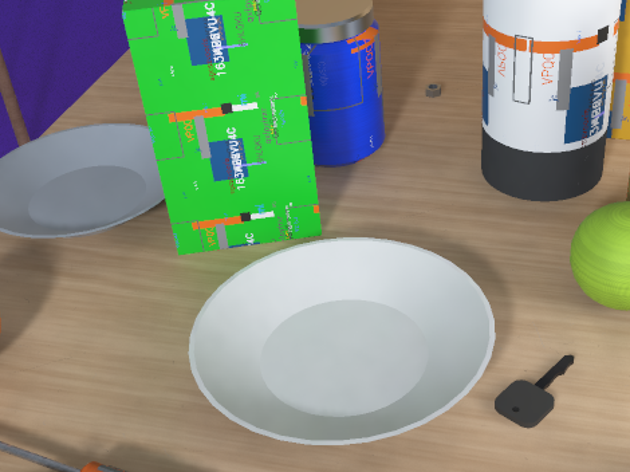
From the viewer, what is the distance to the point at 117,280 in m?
0.62

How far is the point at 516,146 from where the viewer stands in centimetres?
62.9

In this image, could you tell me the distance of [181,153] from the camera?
1.935 ft

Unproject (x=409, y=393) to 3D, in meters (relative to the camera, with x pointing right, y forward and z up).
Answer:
(0.052, 0.504, -0.086)

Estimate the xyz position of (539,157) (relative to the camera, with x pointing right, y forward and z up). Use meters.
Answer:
(0.152, 0.626, 0.053)

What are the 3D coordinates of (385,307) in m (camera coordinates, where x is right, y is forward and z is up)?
(0.043, 0.565, -0.044)

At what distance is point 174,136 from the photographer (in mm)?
582

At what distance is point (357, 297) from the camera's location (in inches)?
22.61

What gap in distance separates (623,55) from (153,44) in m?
0.34

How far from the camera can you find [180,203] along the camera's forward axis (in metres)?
0.61

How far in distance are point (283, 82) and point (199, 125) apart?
0.06 metres

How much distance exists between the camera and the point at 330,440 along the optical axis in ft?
1.50

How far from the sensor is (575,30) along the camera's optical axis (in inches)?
22.46

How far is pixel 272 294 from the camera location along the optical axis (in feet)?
1.88
